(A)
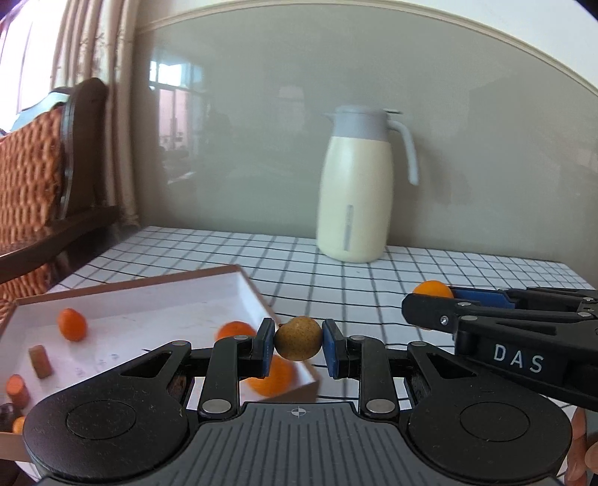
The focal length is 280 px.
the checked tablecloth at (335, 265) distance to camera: 479 mm.
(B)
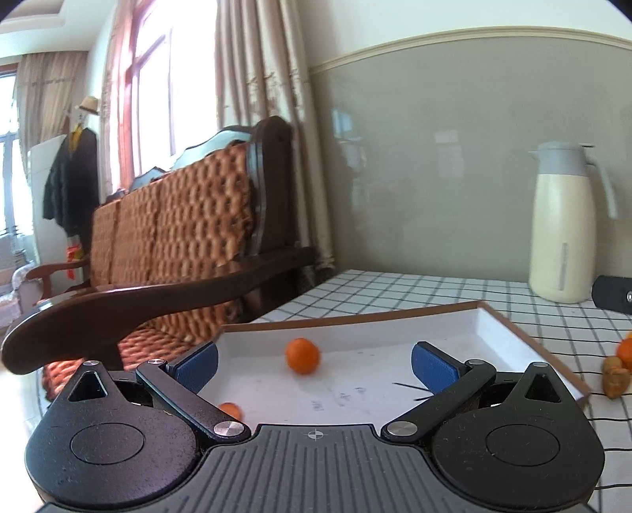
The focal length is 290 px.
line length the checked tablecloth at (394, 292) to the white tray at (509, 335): 282 mm.
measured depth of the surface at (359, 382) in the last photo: 286 mm.
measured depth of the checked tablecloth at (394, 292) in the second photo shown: 539 mm.
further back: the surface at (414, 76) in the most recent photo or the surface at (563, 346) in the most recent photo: The surface at (414, 76) in the most recent photo.
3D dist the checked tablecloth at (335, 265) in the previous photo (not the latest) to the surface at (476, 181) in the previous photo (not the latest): 393 mm.
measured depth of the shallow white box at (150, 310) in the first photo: 320 mm.
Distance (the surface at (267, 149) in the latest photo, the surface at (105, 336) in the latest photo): 519 mm.
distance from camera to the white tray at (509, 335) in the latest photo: 266 mm.
